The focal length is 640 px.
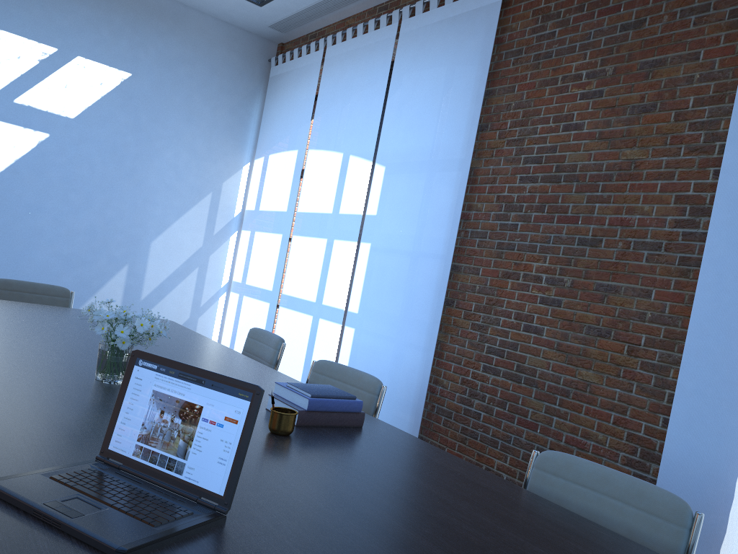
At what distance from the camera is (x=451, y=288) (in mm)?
4783

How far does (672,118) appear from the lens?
11.7 ft

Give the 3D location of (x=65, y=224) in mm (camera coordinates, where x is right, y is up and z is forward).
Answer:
(-3178, 815, 6697)

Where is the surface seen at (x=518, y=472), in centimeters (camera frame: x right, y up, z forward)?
(95, -108, 407)

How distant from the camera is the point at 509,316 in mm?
4303

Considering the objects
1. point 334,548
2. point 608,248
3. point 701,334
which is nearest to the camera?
point 334,548

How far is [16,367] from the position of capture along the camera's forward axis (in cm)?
231

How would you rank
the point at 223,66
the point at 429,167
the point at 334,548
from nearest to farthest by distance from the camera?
1. the point at 334,548
2. the point at 429,167
3. the point at 223,66

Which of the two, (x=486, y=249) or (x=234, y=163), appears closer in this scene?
(x=486, y=249)

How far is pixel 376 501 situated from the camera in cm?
161

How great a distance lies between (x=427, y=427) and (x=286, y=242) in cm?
286

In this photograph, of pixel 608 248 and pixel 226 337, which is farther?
pixel 226 337

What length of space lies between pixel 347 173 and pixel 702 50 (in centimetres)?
325

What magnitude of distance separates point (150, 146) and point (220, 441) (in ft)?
21.1

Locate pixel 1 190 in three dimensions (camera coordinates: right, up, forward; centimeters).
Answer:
(-363, 110, 632)

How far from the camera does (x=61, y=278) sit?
6.74 meters

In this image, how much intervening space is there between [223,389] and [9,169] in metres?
6.11

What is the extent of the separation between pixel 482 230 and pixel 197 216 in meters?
4.08

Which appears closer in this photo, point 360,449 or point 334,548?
point 334,548

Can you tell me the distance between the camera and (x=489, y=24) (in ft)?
15.5

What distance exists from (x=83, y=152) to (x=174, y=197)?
105 cm

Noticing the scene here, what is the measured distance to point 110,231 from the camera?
696 centimetres

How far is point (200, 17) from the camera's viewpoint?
7215mm
